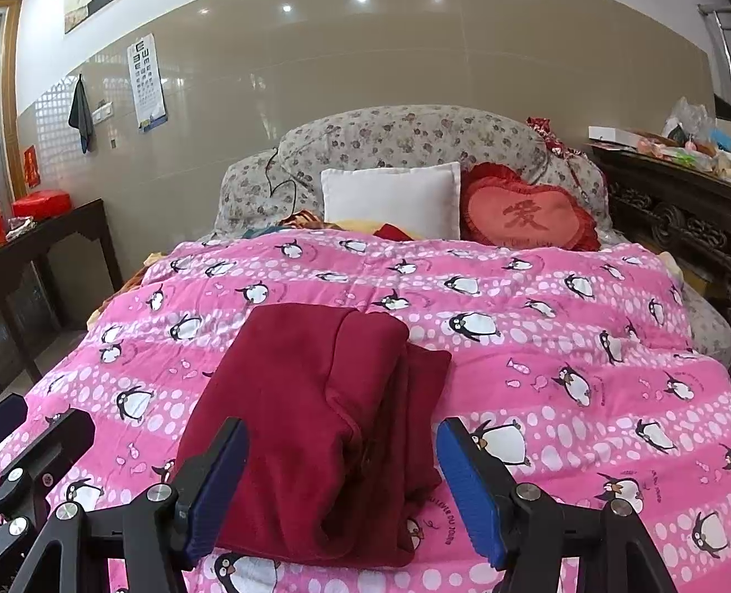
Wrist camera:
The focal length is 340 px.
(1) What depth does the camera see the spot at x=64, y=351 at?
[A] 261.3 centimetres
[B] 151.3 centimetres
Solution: B
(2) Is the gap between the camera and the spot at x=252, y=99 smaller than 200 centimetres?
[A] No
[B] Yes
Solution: B
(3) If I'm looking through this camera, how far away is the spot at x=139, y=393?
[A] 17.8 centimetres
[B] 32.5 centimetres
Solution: B
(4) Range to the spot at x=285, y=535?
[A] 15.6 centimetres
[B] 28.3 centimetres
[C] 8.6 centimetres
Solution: A
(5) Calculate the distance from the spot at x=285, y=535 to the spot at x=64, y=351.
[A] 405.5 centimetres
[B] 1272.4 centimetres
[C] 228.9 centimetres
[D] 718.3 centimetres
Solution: C
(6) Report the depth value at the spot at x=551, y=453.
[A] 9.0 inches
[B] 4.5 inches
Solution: A
